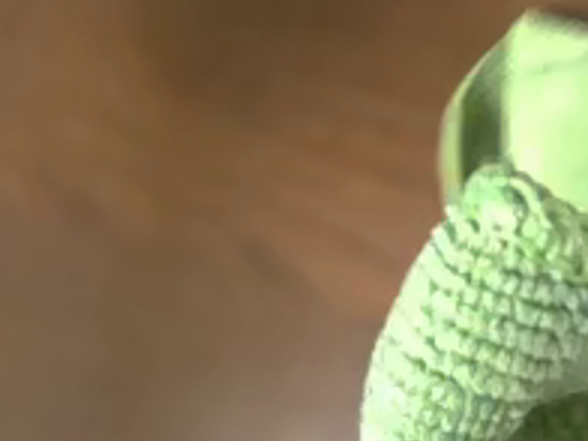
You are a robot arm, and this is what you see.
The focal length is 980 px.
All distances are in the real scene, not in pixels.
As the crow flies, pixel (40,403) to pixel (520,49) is 8.7 inches.
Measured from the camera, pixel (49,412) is 14.9 inches away.
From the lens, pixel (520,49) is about 12.0 inches away.
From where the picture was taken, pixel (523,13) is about 12.5 inches away.
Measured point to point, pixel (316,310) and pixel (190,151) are 3.2 inches apart.
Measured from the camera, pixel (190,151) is 14.6 inches away.
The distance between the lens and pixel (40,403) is 15.0 inches.
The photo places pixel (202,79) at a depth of 14.8 inches.
